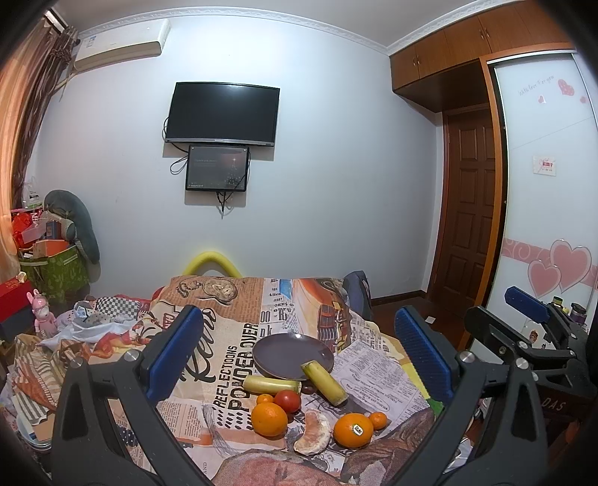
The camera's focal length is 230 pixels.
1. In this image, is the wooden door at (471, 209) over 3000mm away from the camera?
no
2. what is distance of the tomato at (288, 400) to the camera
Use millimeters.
approx. 332mm
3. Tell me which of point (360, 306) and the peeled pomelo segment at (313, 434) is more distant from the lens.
point (360, 306)
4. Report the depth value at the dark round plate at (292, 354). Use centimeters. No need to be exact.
approx. 52cm
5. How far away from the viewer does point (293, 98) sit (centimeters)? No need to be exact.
approx. 143cm
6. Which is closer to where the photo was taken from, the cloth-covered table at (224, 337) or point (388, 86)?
the cloth-covered table at (224, 337)
